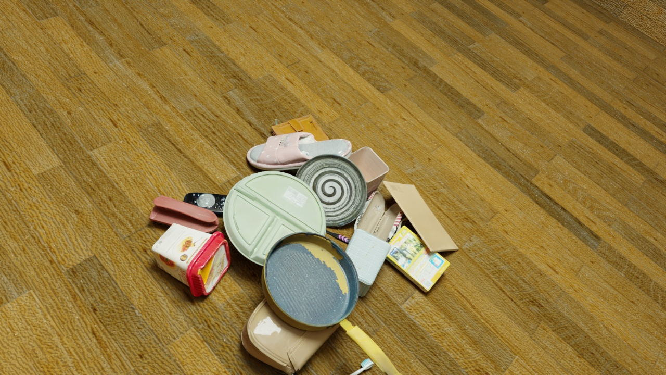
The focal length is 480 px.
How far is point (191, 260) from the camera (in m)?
0.919
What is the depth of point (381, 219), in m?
1.117
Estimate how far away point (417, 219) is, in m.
1.179
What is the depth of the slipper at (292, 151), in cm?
117.8
